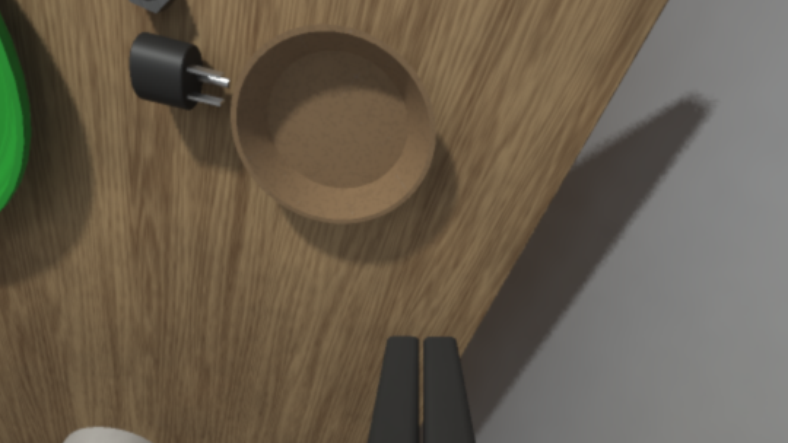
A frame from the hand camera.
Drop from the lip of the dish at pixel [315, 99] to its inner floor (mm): 16 millimetres
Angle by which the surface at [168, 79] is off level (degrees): 4 deg
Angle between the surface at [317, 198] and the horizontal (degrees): 56 deg
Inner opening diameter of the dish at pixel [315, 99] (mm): 96 millimetres
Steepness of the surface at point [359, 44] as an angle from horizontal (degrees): 55 deg
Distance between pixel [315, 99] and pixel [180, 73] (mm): 62 millimetres
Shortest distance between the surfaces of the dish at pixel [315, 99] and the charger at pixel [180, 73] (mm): 5 millimetres
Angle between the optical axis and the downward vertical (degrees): 31 deg
